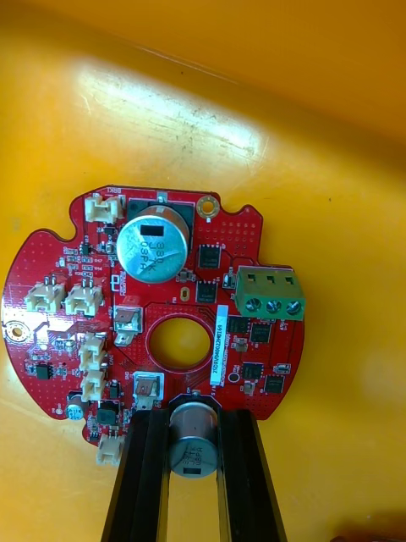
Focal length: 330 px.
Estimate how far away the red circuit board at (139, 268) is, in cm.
10.4
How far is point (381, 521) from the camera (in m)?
0.11
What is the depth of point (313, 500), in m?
0.11
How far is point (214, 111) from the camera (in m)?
0.09
